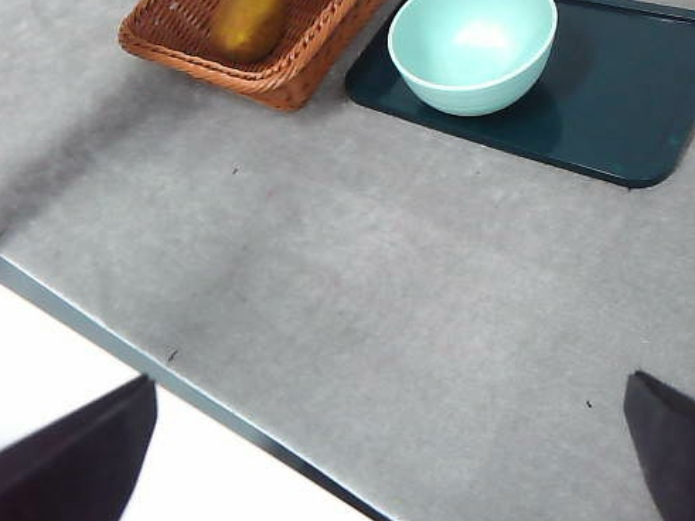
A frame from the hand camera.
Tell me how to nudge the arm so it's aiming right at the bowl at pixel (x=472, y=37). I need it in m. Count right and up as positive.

[0.064, 0.039]

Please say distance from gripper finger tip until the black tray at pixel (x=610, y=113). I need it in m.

0.386

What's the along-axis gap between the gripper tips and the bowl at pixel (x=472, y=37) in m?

0.424

